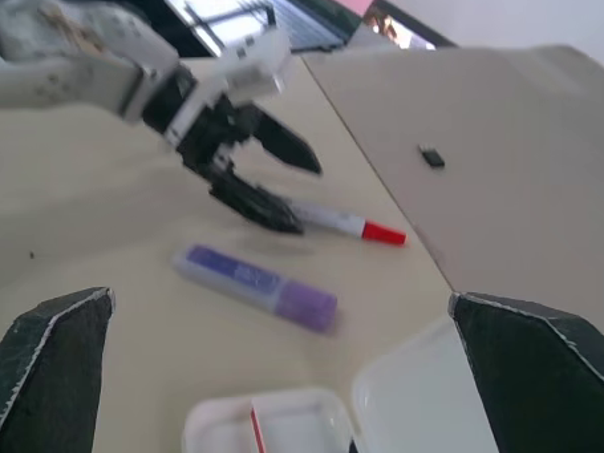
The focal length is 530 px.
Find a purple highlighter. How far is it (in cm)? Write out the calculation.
Location: (286, 298)
Edges: (179, 252), (334, 317)
Apparent span = sqrt((334 - 179)^2 + (317 - 252)^2) = 168 px
Actual span: about 10.9 cm
Depth = focal length * actual span / apparent span = 530 * 10.9 / 168 = 34.4 cm
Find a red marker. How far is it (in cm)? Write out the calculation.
Location: (312, 214)
Edges: (291, 207), (405, 240)
Apparent span = sqrt((405 - 291)^2 + (240 - 207)^2) = 119 px
Actual span: about 8.8 cm
Depth = focal length * actual span / apparent span = 530 * 8.8 / 119 = 39.2 cm
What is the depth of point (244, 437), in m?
0.273
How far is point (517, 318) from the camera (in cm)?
8.2
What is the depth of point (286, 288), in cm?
33.6
